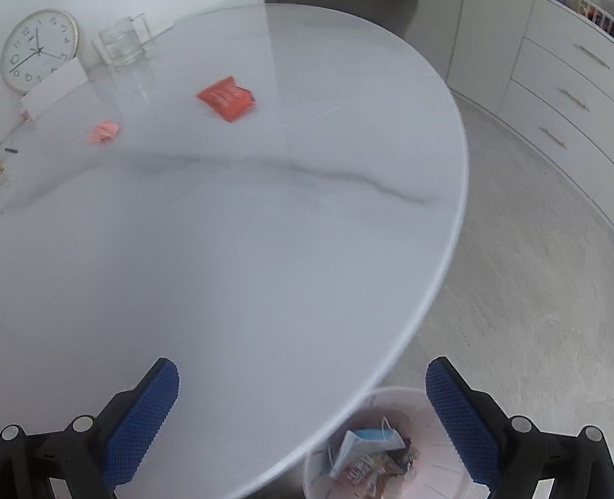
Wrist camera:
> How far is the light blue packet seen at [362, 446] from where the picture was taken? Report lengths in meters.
About 0.427 m.
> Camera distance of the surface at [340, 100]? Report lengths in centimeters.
About 33.9 cm.
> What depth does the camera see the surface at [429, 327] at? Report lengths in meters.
About 0.929 m.
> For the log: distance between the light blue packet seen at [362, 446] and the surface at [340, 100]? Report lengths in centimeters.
About 52.7 cm.
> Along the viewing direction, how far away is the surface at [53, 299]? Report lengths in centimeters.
About 22.6 cm.
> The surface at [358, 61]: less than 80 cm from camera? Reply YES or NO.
YES.
